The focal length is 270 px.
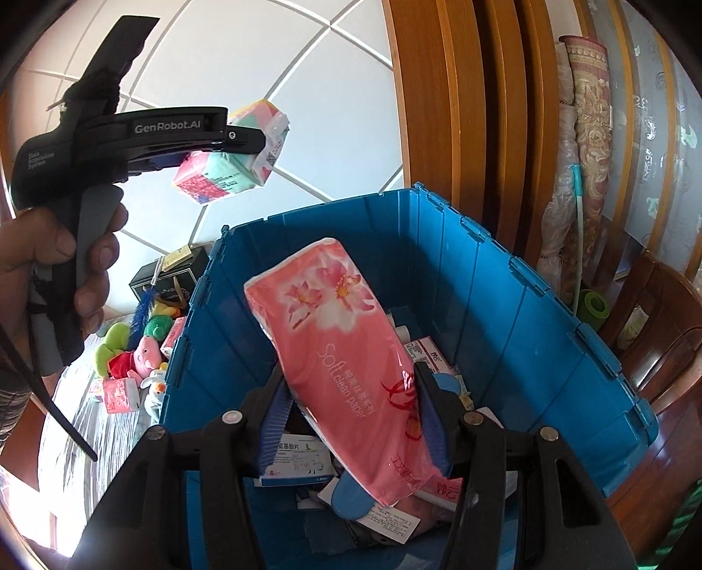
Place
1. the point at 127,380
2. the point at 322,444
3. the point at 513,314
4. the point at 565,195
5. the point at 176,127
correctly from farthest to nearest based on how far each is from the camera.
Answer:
the point at 565,195 → the point at 127,380 → the point at 322,444 → the point at 513,314 → the point at 176,127

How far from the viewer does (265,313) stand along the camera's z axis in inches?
4.61

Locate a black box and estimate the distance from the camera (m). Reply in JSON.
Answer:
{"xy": [162, 287], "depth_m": 0.680}

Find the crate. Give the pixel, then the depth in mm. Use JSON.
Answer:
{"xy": [504, 281], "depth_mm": 292}

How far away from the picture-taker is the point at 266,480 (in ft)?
0.87

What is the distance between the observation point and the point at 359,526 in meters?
0.26

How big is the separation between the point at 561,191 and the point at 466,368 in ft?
2.33

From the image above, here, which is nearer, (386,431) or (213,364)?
(386,431)

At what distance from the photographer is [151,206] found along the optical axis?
649 mm

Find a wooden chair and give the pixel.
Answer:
(657, 342)

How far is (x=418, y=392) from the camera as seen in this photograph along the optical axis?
106 mm

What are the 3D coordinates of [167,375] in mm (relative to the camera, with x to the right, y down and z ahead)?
(-176, 75, 209)

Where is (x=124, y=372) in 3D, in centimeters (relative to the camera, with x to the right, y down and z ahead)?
(-60.9, 20.3, 51.8)

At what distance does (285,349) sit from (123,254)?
40.19 inches

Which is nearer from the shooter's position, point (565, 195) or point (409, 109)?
point (409, 109)

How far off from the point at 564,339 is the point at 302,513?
43.6 centimetres

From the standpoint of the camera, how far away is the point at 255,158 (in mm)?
163

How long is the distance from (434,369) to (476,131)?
0.56m

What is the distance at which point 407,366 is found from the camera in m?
0.12

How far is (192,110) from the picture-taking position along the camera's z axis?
86mm
